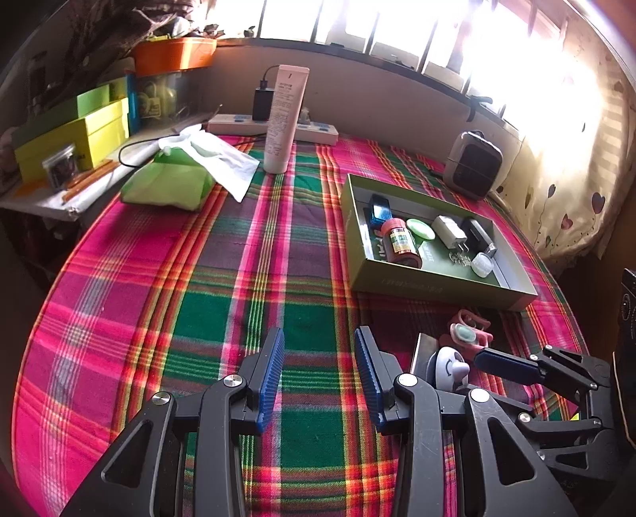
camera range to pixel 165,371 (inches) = 4.9
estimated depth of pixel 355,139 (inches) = 20.2
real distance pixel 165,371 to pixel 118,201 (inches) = 8.8
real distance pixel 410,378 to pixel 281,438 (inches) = 3.4
